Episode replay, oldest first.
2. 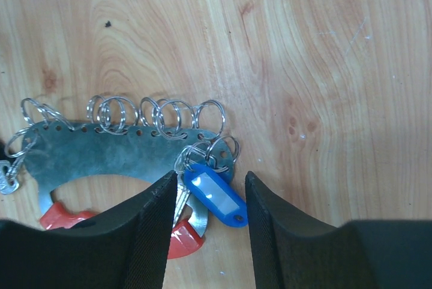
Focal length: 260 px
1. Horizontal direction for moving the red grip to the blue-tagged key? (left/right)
right
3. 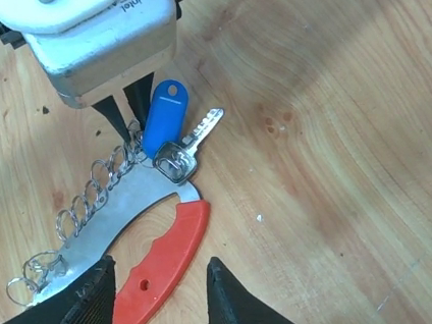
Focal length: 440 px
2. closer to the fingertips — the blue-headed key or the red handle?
the red handle
